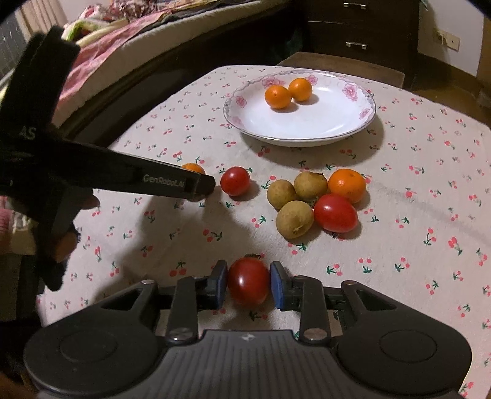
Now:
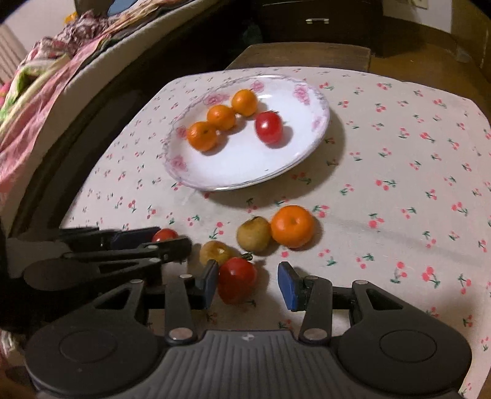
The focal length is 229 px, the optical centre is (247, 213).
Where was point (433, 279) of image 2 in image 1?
[457, 247]
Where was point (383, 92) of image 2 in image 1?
[415, 106]
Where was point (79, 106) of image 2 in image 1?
[132, 65]
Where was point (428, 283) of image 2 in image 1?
[453, 250]
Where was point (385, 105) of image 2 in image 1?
[416, 115]
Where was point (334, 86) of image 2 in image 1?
[375, 94]
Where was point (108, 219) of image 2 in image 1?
hidden
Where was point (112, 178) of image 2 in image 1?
[156, 132]
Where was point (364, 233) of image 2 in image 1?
[401, 201]
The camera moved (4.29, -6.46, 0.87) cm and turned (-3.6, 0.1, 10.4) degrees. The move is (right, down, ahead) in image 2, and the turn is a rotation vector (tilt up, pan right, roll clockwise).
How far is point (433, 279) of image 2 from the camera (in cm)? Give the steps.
Match in image 1: (457, 247)
Lens distortion: too large to triangulate
Depth by eye ≈ 13.1 cm
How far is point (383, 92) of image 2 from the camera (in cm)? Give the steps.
Match in image 1: (415, 106)
Lens distortion: too large to triangulate
Depth by eye ≈ 22.6 cm
